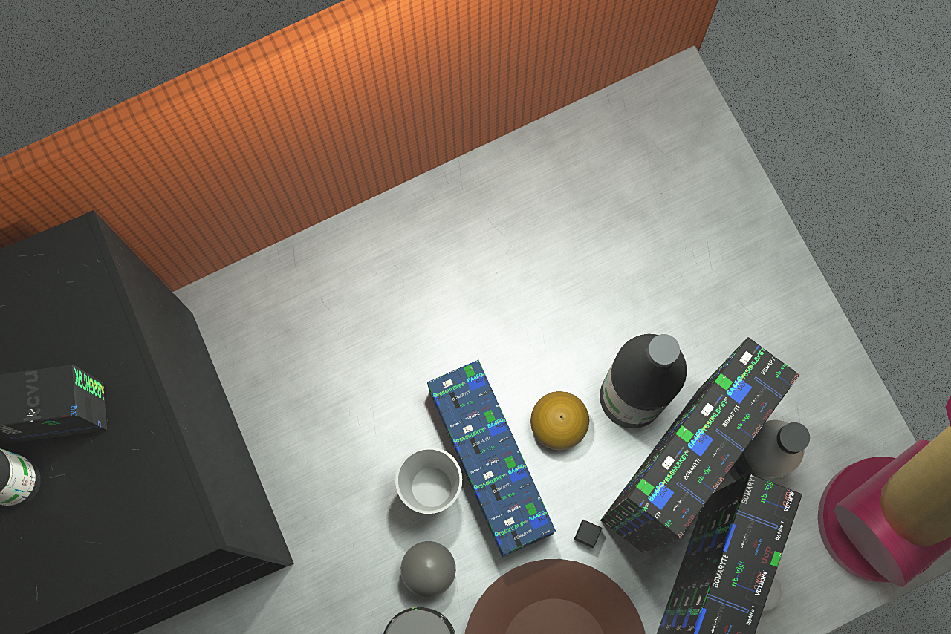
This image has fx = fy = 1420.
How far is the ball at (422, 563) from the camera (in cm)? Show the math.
True span ≈ 6.1 cm
Endpoints: (408, 549), (447, 588)
Span in pixels = √((447 − 408)² + (588 − 549)²) = 55 px
Depth = focal length × true span / span in pixels = 1420 × 6.1 / 55 = 157.5 cm
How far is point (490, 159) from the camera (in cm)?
172.3
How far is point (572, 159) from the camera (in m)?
1.723
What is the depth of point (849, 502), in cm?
148.9
